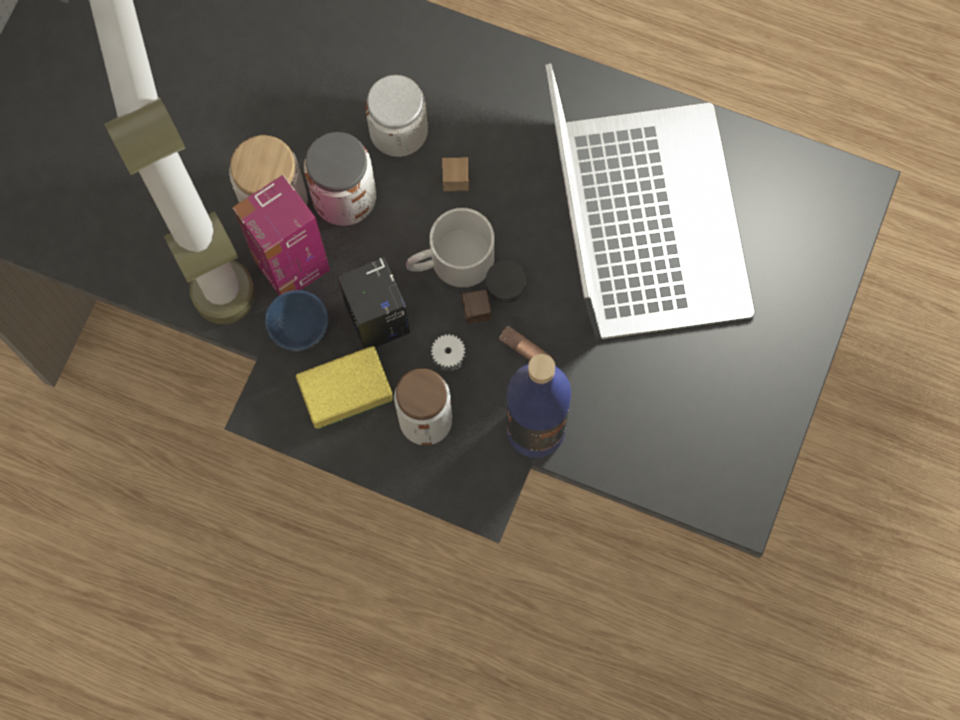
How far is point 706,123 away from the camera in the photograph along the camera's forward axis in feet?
7.702

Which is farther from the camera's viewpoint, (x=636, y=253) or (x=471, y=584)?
(x=471, y=584)

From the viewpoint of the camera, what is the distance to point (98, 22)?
2.005m

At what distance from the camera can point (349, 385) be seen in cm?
222.2

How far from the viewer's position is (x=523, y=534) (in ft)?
10.050

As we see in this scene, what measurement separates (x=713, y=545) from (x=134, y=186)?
49.88 inches

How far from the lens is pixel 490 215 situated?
232.7cm

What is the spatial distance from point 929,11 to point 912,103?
0.198 metres

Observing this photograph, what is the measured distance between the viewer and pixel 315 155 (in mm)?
2212

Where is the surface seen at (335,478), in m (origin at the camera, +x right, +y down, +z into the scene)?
(-0.259, 0.213, 3.094)

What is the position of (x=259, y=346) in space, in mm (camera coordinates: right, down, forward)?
(-291, -18, 2279)

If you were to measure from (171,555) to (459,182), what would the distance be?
108.4cm

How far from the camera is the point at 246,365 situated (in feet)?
10.346

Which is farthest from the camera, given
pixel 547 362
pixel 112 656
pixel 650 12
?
pixel 650 12

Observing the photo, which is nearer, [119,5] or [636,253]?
[119,5]

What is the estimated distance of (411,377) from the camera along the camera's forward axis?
6.945 feet

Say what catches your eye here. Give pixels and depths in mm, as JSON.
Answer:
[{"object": "battery", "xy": [520, 343], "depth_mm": 2253}, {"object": "bottle", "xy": [538, 407], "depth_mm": 2029}]

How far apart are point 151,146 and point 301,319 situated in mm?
425
